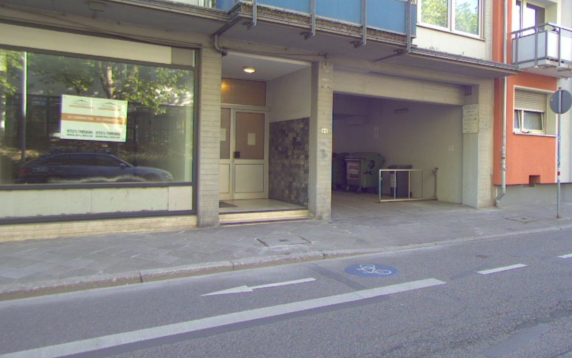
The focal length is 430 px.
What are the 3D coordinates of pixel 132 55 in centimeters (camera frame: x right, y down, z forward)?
(-271, -211, 773)

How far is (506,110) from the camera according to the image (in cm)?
1196

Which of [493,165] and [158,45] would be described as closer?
[158,45]

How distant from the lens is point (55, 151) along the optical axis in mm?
19677

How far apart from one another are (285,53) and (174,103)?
8.64ft

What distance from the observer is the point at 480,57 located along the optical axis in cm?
1034

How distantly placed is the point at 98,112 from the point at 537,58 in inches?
426

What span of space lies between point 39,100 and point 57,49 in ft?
39.3

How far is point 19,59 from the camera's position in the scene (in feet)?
26.3

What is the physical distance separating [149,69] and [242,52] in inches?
72.8

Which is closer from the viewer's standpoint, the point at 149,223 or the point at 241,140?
the point at 149,223

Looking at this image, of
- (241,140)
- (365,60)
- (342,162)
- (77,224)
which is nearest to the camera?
(77,224)

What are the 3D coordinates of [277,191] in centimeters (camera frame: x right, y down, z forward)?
(-21, 32, 1160)

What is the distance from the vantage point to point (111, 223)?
7768 mm

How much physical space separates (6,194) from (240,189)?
5.29 metres

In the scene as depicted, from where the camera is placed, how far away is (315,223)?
8.76m

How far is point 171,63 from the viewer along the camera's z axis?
26.6 feet

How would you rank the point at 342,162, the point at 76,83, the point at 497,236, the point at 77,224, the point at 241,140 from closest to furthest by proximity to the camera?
the point at 77,224, the point at 497,236, the point at 241,140, the point at 76,83, the point at 342,162

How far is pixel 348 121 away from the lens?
55.8ft

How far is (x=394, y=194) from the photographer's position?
14026 millimetres

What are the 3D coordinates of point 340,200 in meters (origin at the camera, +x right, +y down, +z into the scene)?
(1.52, 0.58, 11.91)

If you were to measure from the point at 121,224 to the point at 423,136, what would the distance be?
967 cm
